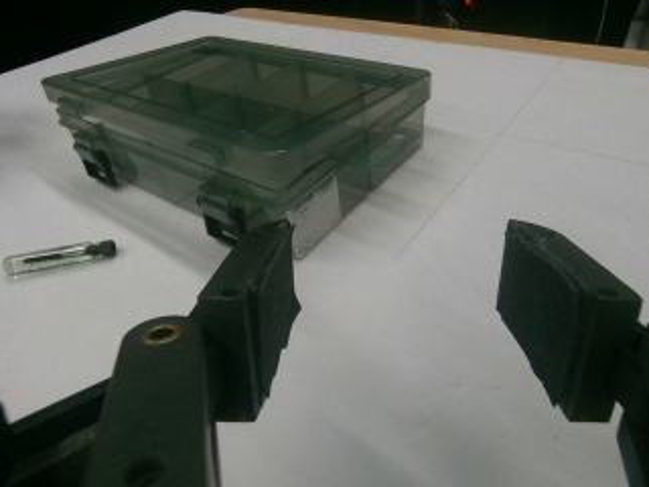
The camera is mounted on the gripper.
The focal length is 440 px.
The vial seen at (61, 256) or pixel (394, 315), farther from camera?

The vial seen at (61, 256)

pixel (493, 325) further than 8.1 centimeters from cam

Yes

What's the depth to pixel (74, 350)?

19.2 centimeters

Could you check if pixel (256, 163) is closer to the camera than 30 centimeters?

Yes

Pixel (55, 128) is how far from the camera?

36.5 centimeters

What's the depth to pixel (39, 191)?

29.4 centimeters

